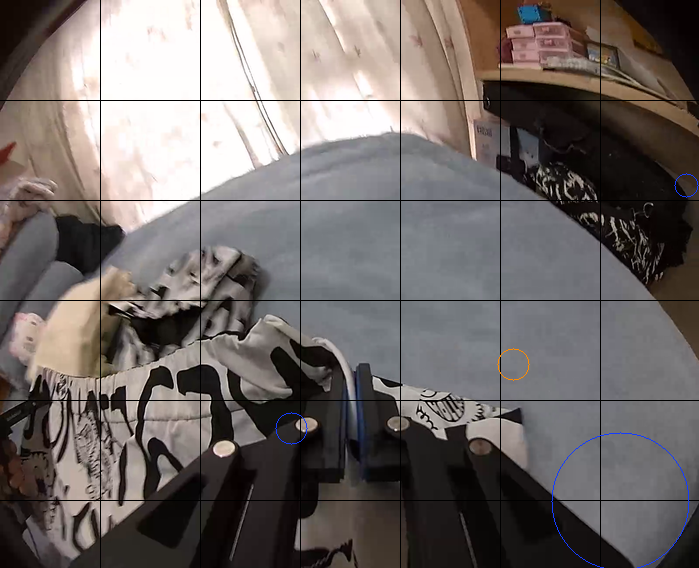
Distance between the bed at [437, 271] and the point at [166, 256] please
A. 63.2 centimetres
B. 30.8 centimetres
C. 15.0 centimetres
A
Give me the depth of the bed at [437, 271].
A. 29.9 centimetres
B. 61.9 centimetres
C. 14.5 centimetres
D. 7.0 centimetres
A
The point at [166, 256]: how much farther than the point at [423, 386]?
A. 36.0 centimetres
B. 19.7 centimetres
A
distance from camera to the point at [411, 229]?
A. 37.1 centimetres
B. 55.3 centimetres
A
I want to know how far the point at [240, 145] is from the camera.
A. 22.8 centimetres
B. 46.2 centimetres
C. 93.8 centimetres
C
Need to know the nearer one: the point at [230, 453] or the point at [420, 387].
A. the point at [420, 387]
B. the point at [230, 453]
B
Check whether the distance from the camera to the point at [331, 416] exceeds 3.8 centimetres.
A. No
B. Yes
B
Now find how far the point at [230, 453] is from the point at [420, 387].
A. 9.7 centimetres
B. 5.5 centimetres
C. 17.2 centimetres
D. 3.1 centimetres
C
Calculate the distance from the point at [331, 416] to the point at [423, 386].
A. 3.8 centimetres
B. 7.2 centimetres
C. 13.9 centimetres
C
